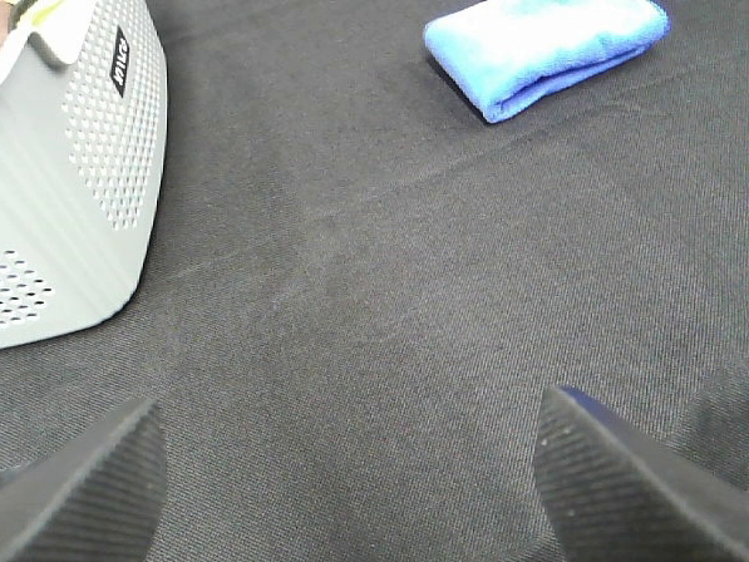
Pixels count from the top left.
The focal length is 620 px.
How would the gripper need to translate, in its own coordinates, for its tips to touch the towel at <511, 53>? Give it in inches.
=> Right: 5 inches / up: 2 inches / forward: 16 inches
